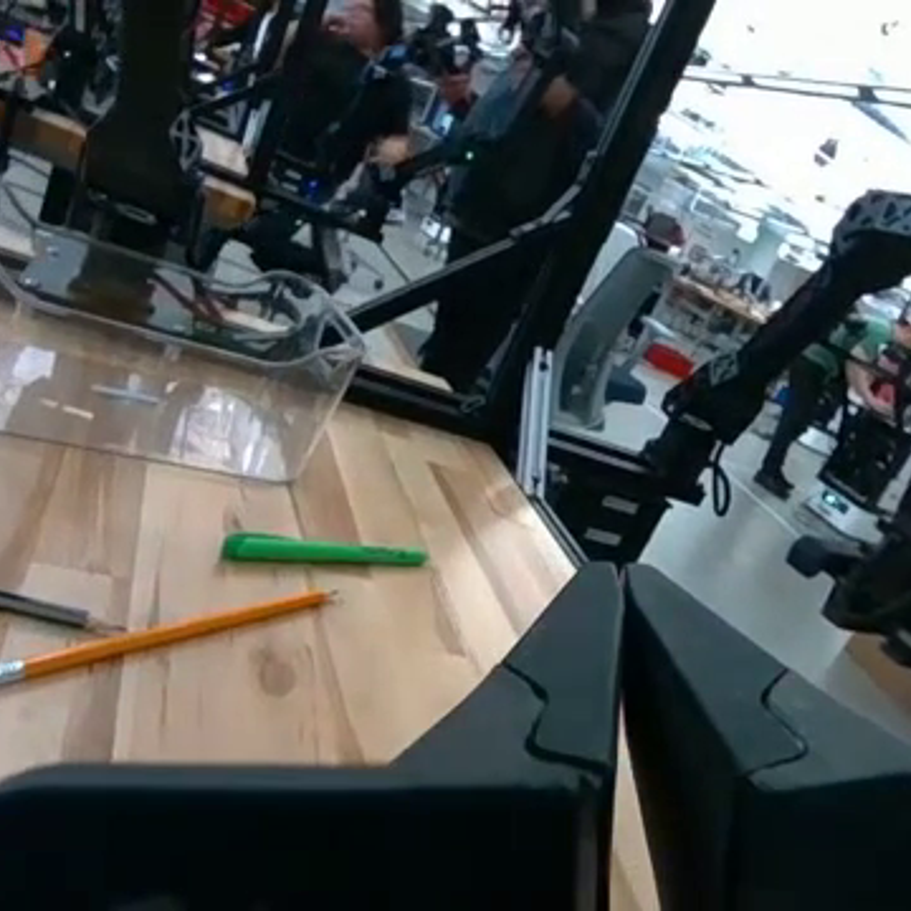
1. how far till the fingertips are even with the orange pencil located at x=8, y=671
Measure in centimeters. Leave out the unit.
16.7
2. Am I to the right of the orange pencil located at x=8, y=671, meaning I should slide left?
yep
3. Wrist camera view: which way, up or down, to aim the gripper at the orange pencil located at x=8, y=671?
down
